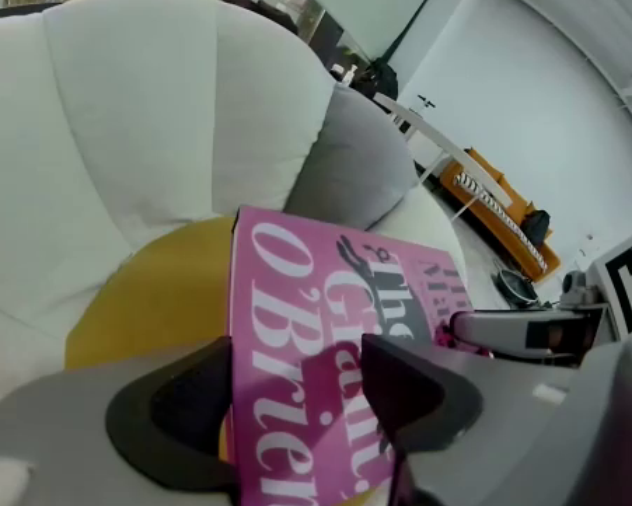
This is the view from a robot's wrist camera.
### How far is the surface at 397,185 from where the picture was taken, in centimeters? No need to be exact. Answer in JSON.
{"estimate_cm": 38}

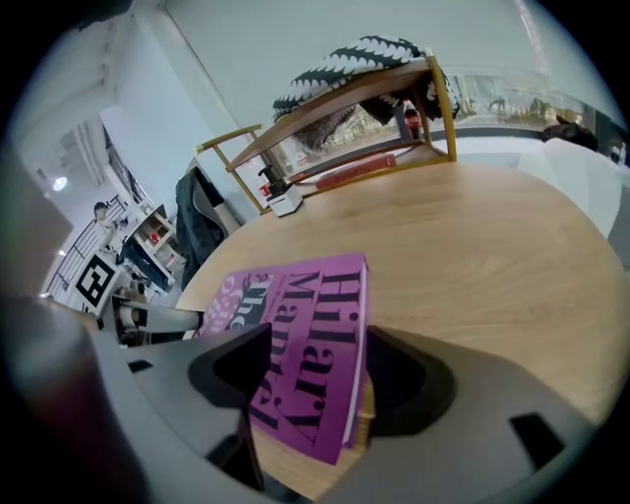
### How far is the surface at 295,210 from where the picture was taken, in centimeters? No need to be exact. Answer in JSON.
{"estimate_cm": 40}

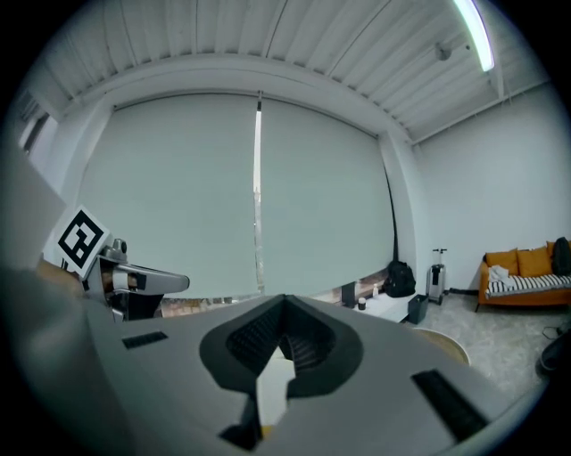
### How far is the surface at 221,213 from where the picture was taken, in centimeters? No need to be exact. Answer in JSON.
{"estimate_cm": 82}

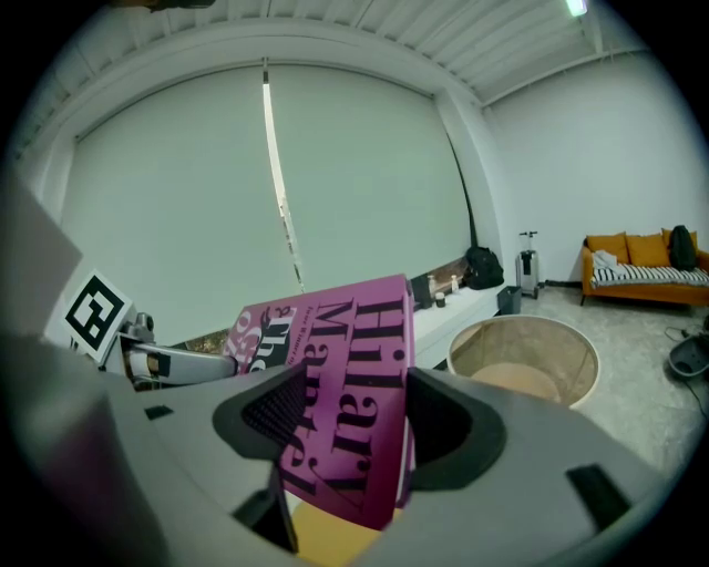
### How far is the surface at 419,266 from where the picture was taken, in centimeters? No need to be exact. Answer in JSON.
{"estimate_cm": 115}

